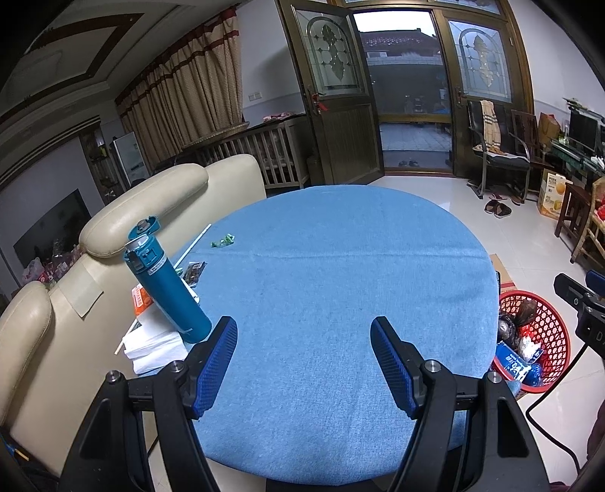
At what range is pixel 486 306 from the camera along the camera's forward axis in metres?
0.30

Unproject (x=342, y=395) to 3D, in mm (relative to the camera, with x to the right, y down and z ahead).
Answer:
(52, 176, 263)

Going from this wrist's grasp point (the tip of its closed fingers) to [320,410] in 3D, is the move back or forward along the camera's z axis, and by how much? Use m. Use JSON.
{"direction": "forward", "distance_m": 0.122}

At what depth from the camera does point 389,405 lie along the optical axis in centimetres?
23.5

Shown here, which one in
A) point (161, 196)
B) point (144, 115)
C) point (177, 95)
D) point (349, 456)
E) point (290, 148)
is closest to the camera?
point (349, 456)

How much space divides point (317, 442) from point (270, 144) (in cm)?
229.7

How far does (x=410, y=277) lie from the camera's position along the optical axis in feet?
1.31

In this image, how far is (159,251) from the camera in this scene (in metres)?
0.30

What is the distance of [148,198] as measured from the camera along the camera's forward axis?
57.8 centimetres

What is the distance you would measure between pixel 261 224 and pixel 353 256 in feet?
1.11

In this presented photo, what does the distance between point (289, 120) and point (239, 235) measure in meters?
1.72

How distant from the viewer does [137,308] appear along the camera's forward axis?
38.8cm

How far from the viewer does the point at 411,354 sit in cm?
7.9

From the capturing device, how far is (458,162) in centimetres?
206.1

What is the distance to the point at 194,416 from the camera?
0.06 metres

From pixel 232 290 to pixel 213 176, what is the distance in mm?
581

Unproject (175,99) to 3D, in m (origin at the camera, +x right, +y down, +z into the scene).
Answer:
(-1.902, -2.411, 2.491)

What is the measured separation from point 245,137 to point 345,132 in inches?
38.74

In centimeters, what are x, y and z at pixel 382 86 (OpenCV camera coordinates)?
(92.9, -200.0, 201.0)

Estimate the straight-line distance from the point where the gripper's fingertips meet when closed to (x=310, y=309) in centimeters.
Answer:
27.3

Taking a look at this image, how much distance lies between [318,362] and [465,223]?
5.783 ft

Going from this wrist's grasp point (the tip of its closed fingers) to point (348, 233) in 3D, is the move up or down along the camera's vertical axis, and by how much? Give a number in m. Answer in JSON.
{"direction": "up", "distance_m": 0.101}

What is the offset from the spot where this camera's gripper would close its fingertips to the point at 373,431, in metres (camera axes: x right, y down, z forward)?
(0.085, 0.169, 0.082)

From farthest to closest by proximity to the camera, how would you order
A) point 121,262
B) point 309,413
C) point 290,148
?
point 290,148, point 121,262, point 309,413

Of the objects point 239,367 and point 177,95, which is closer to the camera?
point 239,367

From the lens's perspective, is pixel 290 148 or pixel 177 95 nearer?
pixel 290 148
